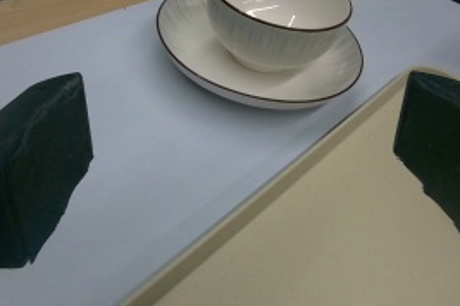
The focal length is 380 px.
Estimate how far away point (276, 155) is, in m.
0.271
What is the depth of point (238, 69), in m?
0.326
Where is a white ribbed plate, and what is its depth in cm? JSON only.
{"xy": [302, 88], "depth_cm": 31.8}
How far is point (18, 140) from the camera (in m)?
0.066
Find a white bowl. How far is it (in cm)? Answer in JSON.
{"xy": [279, 9], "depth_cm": 34.3}
